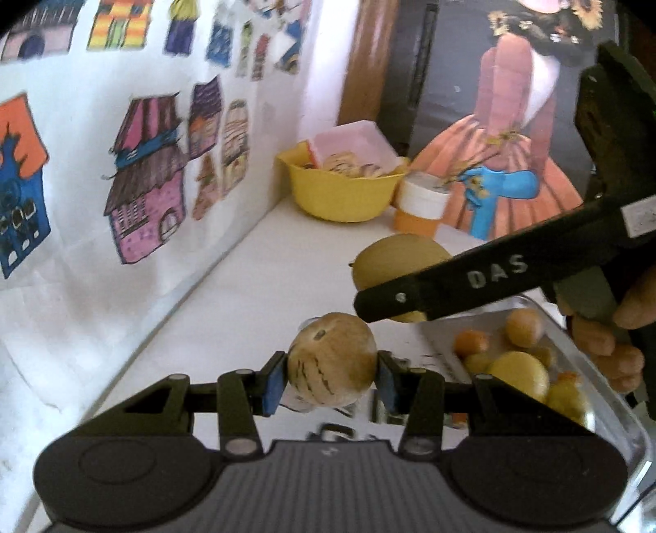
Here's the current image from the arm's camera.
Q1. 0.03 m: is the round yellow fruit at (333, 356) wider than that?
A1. Yes.

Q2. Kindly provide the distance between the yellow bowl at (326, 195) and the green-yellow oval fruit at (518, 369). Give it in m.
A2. Straight line: 0.340 m.

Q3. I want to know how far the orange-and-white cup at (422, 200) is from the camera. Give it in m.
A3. Somewhere near 0.450 m.

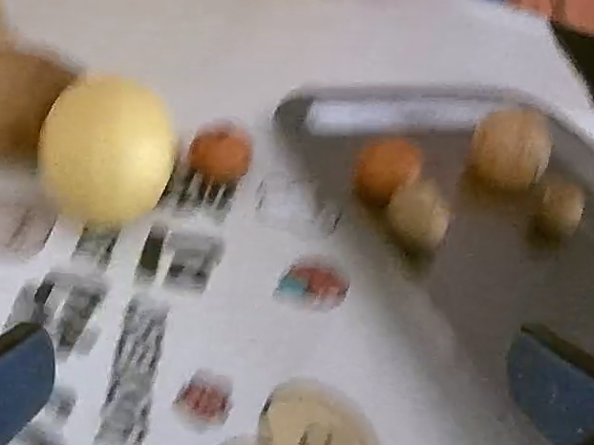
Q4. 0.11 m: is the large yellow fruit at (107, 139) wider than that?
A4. No.

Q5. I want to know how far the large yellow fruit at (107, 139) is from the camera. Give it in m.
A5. Somewhere near 0.266 m.

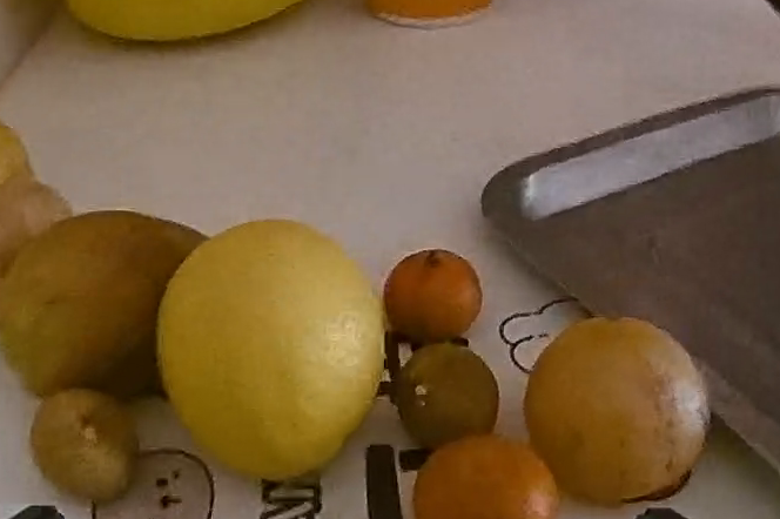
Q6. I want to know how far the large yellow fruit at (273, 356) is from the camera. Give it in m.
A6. Somewhere near 0.196 m.

